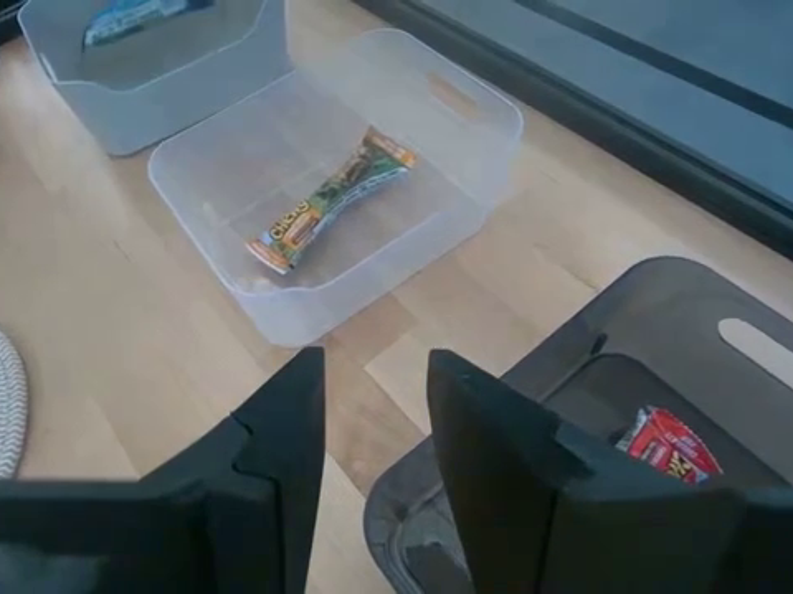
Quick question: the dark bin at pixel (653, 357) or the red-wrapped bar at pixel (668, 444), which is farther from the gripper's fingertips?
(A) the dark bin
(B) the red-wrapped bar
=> A
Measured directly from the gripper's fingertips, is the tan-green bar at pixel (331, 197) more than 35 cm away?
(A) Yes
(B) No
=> B
